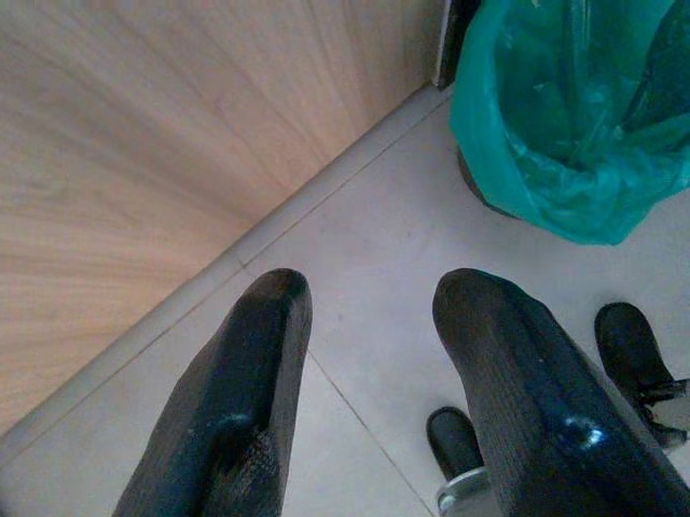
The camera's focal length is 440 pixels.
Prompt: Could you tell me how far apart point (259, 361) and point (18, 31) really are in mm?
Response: 291 millimeters.

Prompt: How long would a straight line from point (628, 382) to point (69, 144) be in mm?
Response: 710 millimeters.

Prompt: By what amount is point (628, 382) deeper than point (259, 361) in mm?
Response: 545 millimeters.

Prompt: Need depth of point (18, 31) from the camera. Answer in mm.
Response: 248 millimeters.

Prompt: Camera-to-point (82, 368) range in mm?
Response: 747 millimeters.

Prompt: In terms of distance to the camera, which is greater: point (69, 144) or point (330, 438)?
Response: Point (330, 438).

